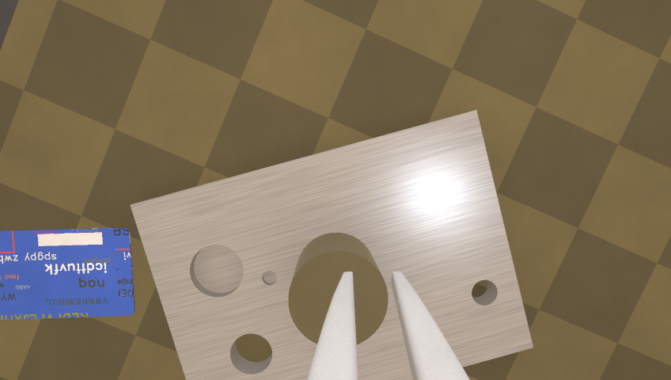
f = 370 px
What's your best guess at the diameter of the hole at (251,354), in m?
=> 0.025
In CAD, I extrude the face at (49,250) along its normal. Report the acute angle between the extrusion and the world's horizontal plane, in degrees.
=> 90
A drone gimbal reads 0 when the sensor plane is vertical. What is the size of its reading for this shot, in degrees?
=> 86
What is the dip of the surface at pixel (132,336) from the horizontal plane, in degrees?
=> 0
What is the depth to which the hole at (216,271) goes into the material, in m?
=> 0.007
